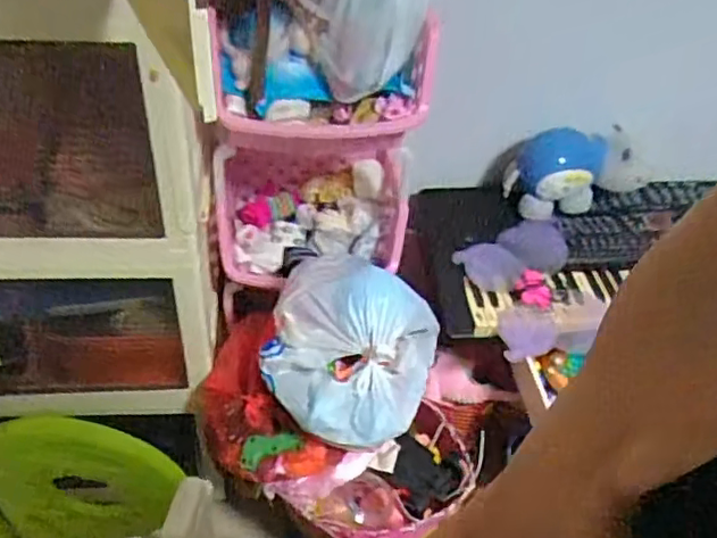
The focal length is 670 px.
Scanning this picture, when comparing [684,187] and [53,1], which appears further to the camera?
[684,187]

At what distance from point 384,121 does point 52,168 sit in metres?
0.479

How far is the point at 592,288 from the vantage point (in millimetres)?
1281

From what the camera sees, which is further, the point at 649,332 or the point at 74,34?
the point at 74,34

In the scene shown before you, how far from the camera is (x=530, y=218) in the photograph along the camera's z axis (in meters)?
1.399

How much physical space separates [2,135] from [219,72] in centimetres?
31.1

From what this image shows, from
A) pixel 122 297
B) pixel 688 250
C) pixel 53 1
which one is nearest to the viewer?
pixel 688 250

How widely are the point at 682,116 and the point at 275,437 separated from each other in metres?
0.997

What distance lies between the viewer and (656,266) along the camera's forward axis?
280 mm

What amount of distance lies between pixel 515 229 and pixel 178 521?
2.847ft

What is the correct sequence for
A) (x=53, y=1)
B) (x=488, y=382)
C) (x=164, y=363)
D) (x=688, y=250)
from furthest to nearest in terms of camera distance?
(x=488, y=382) → (x=164, y=363) → (x=53, y=1) → (x=688, y=250)

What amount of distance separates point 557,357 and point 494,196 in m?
0.342

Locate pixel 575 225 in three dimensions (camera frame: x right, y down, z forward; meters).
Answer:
(0.434, -0.075, 1.397)

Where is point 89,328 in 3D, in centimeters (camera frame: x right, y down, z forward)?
(-44.7, 10.2, 108.2)

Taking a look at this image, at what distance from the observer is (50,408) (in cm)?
119.0

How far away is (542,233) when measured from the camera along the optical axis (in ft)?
4.578

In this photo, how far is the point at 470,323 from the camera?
1.210 metres

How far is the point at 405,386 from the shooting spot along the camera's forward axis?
101.2cm

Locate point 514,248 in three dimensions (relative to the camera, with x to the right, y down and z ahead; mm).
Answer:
(310, -31, 1379)

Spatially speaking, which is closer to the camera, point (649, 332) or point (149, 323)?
point (649, 332)

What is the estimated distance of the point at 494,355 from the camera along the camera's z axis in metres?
1.365

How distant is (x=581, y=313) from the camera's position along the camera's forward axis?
4.099ft

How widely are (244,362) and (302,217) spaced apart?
0.368 meters
